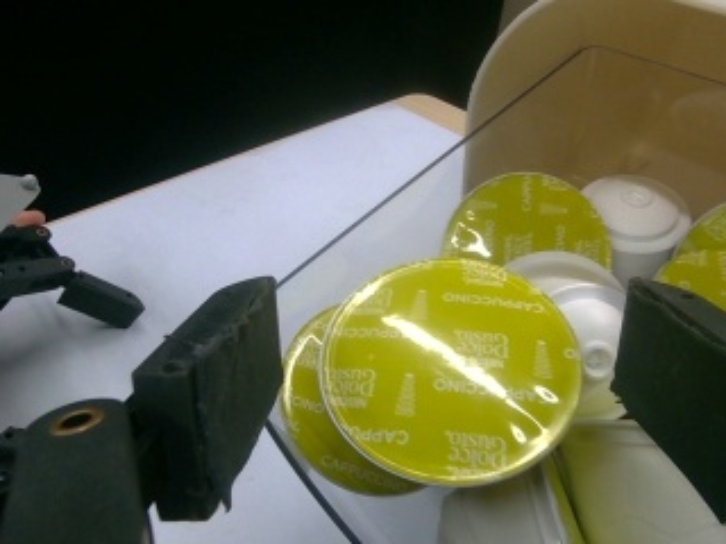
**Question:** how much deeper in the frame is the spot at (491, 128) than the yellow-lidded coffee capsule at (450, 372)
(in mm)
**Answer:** 61 mm farther.

